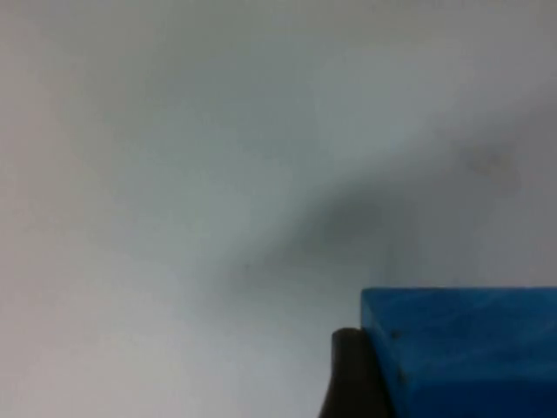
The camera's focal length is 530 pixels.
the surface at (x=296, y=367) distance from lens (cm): 16.3
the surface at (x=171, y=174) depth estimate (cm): 15.6
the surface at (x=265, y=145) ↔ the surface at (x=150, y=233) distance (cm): 4.3
